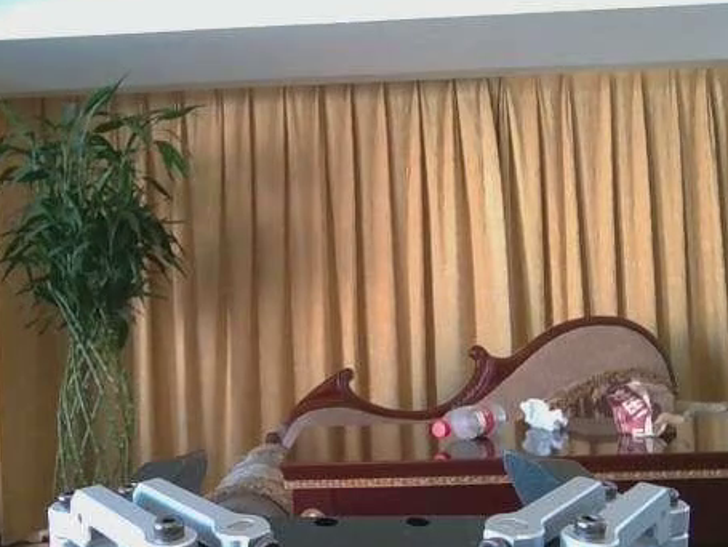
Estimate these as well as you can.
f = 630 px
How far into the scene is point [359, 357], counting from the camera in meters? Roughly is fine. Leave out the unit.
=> 3.2
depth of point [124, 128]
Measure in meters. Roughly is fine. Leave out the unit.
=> 3.1
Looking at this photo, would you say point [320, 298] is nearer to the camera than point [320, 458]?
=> no
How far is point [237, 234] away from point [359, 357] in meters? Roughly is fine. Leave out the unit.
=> 0.9
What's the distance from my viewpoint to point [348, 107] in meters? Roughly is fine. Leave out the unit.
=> 3.3
